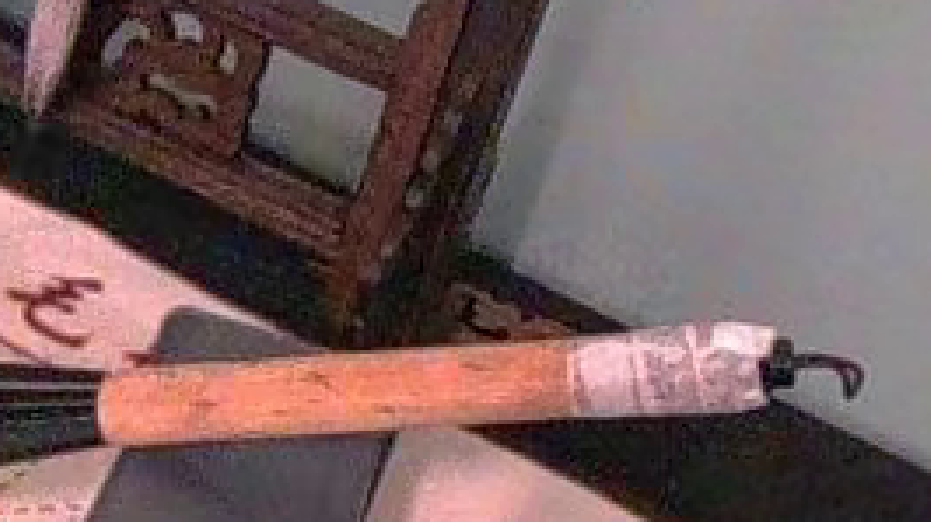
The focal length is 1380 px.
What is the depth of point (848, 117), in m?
0.416
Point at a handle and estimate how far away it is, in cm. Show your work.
Position in the image: (687, 369)
Edges: (98, 409), (765, 365)
Size in pixels = √((765 - 98)² + (409 - 365)²) = 668 px
Real size ≈ 11.2 cm
Depth = focal length × real size / size in pixels = 1380 × 11.2 / 668 = 23.1 cm
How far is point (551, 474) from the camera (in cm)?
36.8
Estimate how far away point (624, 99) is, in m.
0.435
